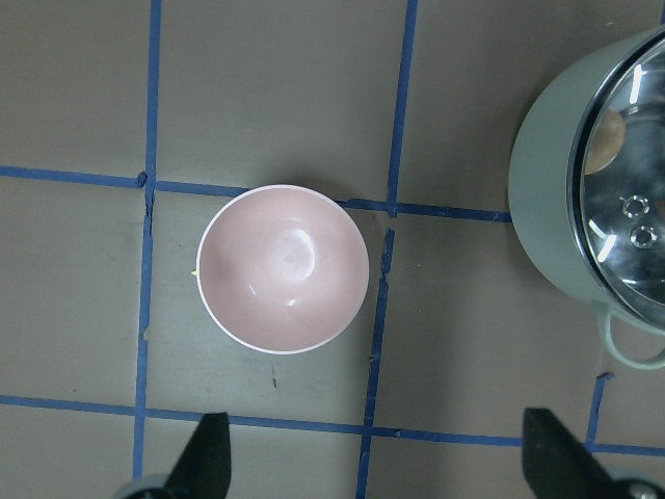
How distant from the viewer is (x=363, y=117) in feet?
1.534

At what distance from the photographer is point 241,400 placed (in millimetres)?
505

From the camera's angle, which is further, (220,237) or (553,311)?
(553,311)

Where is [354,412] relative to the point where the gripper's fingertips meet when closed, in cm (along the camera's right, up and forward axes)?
(0.8, -11.2, 34.8)

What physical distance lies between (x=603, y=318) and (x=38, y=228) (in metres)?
0.517

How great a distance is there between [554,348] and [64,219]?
0.513 metres

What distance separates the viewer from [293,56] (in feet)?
1.506

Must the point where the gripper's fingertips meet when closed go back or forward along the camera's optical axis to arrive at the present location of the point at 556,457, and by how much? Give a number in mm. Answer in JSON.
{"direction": "back", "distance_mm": 37}

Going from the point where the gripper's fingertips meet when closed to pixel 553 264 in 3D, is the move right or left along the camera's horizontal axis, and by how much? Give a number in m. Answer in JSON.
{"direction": "right", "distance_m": 0.172}

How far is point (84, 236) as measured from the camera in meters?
0.479

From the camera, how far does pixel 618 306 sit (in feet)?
1.191

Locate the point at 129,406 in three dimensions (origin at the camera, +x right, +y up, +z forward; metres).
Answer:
(-0.215, -0.163, 0.504)

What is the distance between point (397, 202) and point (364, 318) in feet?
0.404

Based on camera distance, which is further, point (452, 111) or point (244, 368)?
point (244, 368)

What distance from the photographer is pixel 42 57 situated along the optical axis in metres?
0.456

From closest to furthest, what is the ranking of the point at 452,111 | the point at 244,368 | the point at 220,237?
the point at 220,237
the point at 452,111
the point at 244,368

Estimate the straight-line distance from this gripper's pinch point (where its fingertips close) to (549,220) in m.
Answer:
0.284

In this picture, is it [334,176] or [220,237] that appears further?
[334,176]

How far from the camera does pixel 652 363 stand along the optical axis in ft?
1.230

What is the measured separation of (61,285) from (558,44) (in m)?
0.542

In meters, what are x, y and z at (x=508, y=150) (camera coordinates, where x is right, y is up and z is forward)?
(0.170, 0.099, 0.473)

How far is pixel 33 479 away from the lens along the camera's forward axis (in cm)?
51.3

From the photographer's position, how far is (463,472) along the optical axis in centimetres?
51.9

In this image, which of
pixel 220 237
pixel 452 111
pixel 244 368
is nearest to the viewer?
pixel 220 237

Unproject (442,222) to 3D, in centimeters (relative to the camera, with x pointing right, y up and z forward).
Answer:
(10.7, 2.8, 48.2)

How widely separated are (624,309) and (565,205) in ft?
0.305

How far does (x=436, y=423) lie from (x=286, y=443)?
0.529 feet
